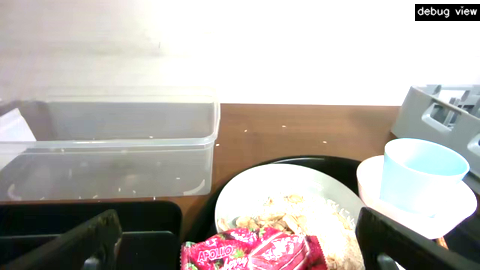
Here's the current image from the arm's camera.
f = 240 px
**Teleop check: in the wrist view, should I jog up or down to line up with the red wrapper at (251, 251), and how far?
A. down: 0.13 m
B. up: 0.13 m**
A

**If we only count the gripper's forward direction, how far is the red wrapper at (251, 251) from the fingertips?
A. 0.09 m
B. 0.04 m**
A

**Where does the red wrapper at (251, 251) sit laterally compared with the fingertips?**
right: 0.01 m

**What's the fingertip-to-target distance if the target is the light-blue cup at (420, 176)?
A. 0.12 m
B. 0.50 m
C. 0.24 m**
C

